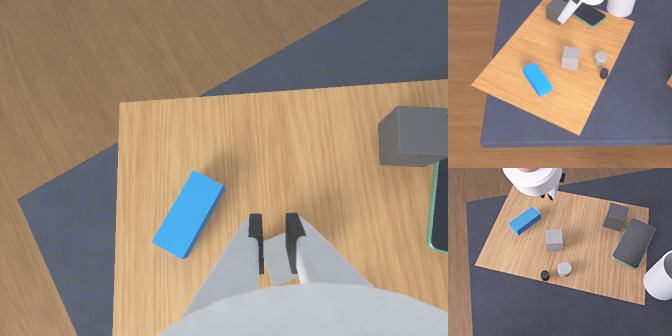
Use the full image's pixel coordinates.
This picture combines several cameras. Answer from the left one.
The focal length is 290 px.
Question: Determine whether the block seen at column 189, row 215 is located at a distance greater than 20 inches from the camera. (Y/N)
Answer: N

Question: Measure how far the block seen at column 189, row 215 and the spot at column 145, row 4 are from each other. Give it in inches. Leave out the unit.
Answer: 61.5

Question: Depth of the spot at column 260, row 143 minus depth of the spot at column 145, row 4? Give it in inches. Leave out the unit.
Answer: -47.5

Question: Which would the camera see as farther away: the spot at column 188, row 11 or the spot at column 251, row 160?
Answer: spot at column 188, row 11

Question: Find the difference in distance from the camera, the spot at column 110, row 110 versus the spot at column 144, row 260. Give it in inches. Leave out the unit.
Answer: 43.3

